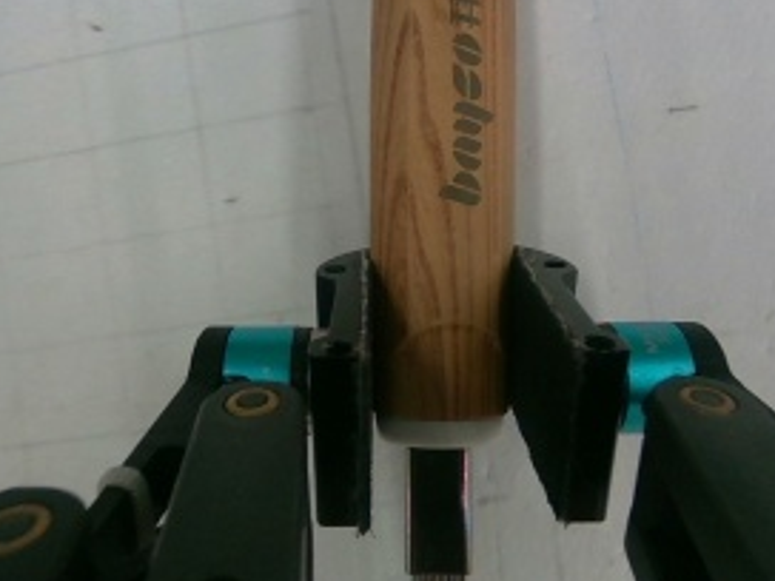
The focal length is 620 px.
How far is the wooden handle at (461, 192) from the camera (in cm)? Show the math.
Actual size: about 2.0 cm
Edge pixels: (371, 192), (511, 192)
Apparent size = 511 - 371 = 140 px
Distance from the camera = focal length * actual size / apparent size = 620 * 2.0 / 140 = 8.9 cm
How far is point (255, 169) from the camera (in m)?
0.12
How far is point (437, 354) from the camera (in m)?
0.09
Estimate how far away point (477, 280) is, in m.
0.09
